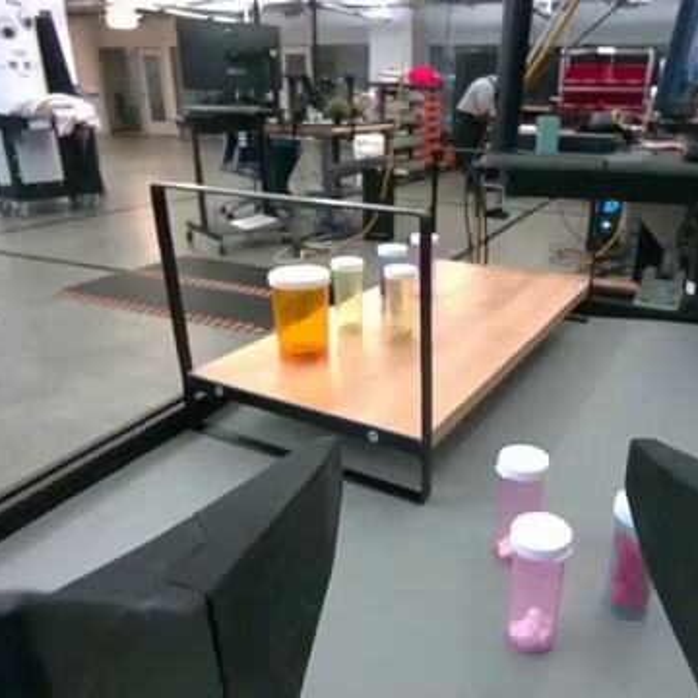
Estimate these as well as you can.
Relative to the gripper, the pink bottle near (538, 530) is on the right.
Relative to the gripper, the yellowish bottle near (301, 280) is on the left.
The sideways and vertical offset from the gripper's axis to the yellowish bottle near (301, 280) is 10.9 centimeters to the left and 5.3 centimeters down.
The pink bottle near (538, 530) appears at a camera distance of 27.4 centimeters.
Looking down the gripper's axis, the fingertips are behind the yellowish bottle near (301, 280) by 36.9 centimeters.
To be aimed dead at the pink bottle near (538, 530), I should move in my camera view down.
